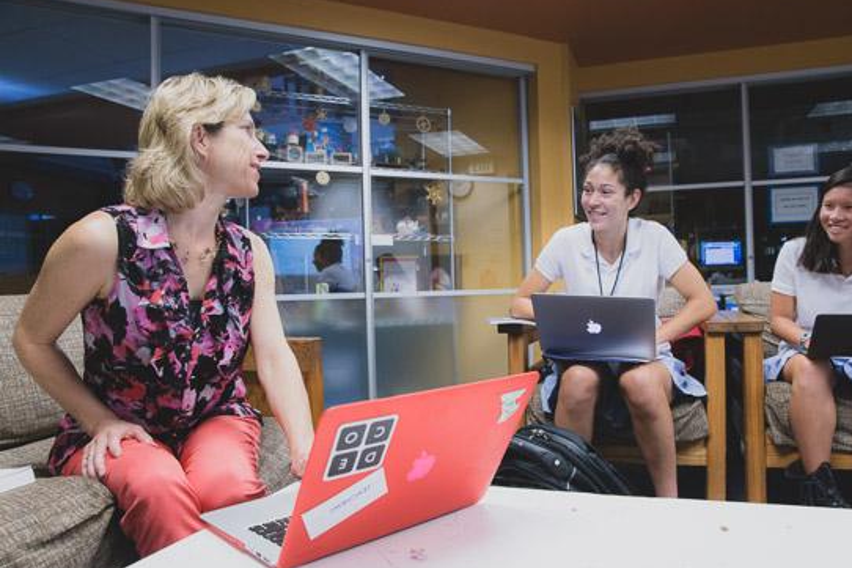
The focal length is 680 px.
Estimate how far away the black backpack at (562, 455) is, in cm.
154.7
